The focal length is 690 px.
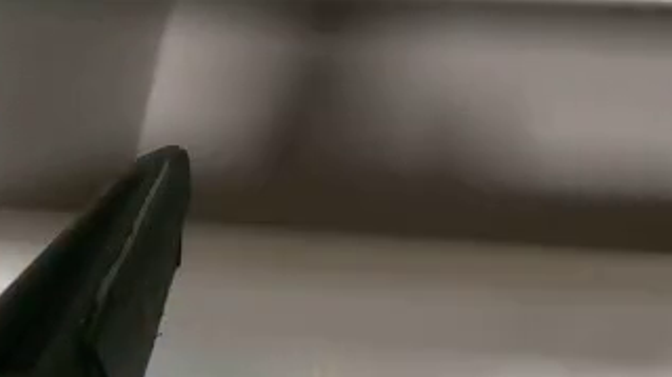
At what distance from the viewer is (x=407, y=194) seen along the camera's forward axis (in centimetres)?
37.9

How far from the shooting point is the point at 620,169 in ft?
1.193

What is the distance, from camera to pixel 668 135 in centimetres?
36.3

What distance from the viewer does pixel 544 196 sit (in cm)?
36.7

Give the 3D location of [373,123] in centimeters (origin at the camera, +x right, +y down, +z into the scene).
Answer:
(2.3, -3.7, 39.1)

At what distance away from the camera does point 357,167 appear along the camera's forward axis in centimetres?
38.6

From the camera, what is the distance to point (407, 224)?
0.372 meters

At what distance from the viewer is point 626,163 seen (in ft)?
1.194

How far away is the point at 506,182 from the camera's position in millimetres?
373

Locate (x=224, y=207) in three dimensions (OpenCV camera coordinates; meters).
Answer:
(-0.059, 0.010, 0.387)

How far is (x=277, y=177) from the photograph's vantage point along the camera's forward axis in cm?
39.0
